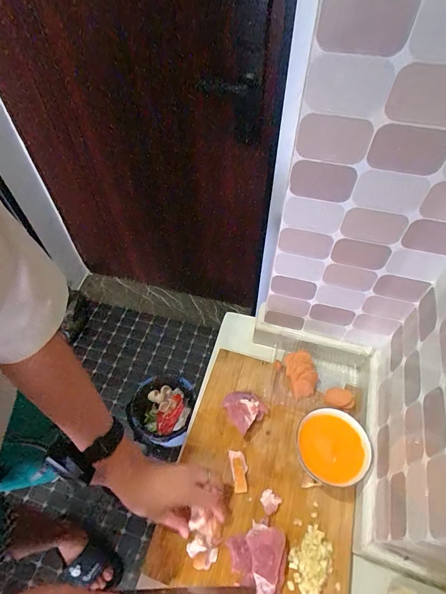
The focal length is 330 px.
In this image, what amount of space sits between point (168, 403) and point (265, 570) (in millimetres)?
807

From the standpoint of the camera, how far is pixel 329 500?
516mm

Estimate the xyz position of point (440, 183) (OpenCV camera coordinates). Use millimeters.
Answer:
(234, -122, 357)

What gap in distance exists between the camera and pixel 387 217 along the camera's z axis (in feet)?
1.330

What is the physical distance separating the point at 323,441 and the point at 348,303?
0.222 m

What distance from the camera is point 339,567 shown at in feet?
1.551

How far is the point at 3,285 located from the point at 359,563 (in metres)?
0.602

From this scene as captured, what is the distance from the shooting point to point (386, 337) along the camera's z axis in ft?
1.925

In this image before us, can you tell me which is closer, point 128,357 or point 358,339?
point 358,339

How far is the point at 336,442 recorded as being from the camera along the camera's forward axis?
0.518m

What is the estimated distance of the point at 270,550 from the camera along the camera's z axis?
17.75 inches

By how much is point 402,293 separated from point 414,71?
29.1 cm

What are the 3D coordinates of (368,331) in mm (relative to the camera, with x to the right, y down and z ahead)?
(260, 62, 593)

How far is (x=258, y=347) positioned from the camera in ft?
2.329

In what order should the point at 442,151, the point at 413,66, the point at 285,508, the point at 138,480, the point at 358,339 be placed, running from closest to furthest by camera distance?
the point at 413,66, the point at 442,151, the point at 138,480, the point at 285,508, the point at 358,339

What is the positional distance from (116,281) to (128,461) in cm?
133.7

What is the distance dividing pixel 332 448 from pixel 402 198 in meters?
0.375

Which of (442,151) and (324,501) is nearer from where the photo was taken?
(442,151)

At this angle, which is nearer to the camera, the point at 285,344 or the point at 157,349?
the point at 285,344

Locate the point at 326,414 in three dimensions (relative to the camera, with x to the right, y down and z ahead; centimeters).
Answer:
(16.9, 19.3, 54.3)

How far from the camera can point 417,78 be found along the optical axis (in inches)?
12.39

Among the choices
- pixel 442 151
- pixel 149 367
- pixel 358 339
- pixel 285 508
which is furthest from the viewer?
pixel 149 367

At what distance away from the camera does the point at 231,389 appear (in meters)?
0.622
